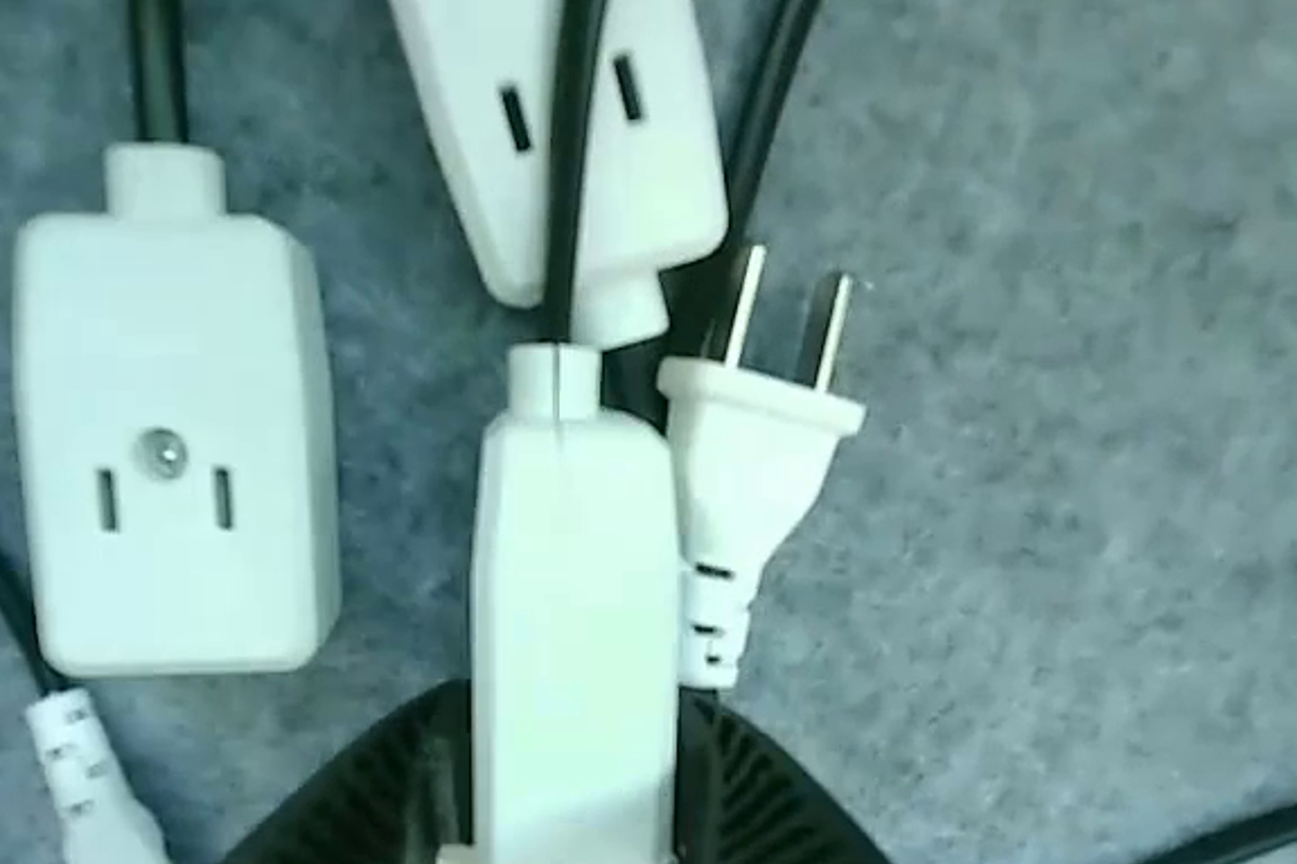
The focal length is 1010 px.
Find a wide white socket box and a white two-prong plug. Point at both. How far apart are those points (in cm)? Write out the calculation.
Wide white socket box: pixel (172, 481), depth ≈ 11.5 cm
White two-prong plug: pixel (756, 459), depth ≈ 12.3 cm
Difference across the image ≈ 6.7 cm
Depth difference = 12.3 − 11.5 = 0.8 cm
Distance = √(difference across the image² + depth difference²) = √(6.7² + 0.8²) = 6.7 cm
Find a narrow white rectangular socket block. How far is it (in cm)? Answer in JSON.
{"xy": [569, 603], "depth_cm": 11.5}
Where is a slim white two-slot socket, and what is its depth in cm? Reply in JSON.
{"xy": [655, 129], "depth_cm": 11.3}
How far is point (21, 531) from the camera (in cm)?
13.0
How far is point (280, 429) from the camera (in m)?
0.12
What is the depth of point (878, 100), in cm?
12.9
